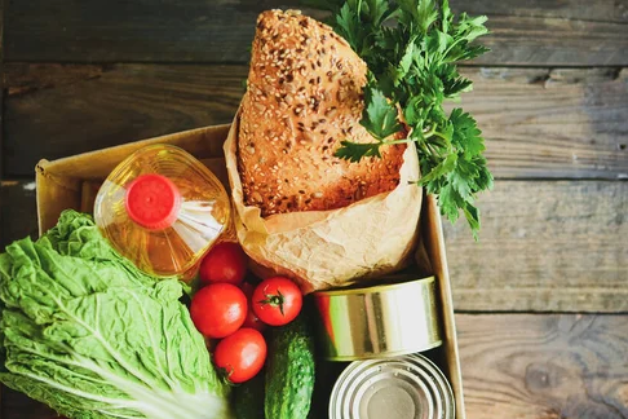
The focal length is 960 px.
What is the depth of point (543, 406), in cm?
85.9
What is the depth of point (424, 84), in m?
0.660
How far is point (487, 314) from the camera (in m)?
0.860
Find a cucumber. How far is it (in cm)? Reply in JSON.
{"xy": [290, 376], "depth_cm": 73.4}
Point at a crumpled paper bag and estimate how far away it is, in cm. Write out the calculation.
Location: (330, 230)
Opposite edges: (237, 230), (418, 233)
Span in the image = sqrt((418 - 237)^2 + (233 - 230)^2) = 181 px
Real span: about 13.6 cm
Distance from the camera = focal length * real span / span in the image = 960 * 13.6 / 181 = 72.1 cm
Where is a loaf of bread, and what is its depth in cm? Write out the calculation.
Location: (305, 122)
Opposite edges: (287, 13), (321, 207)
Span in the image = sqrt((321 - 287)^2 + (207 - 13)^2) = 197 px
Real span: about 14.0 cm
Distance from the camera = focal length * real span / span in the image = 960 * 14.0 / 197 = 68.2 cm
